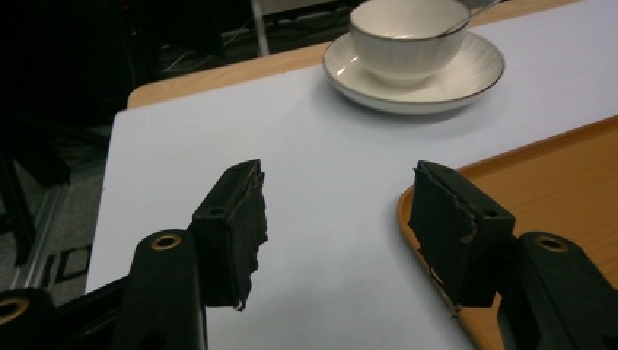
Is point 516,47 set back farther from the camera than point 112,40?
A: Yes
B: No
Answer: B
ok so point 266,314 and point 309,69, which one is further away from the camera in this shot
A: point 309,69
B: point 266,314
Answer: A
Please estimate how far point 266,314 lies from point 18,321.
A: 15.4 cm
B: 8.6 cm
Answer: A
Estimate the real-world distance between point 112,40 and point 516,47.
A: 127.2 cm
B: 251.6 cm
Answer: A
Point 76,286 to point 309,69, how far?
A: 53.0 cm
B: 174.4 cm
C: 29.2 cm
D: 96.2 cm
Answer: D
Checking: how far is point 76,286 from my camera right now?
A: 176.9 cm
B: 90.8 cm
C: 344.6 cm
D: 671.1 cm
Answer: B
